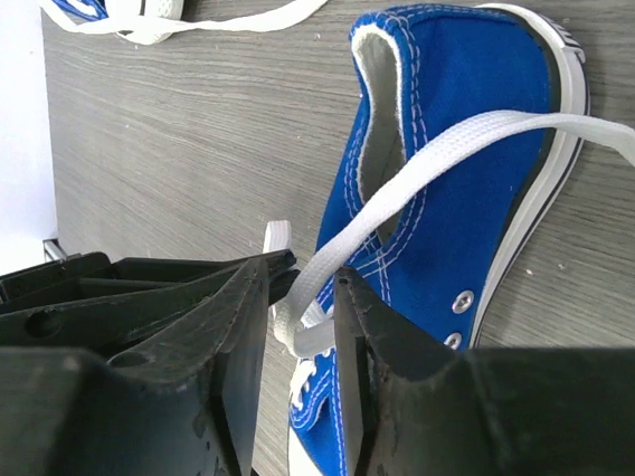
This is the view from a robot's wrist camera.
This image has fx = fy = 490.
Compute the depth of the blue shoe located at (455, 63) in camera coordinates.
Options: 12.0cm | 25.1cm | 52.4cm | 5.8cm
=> 12.0cm
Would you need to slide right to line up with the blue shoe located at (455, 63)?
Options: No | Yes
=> Yes
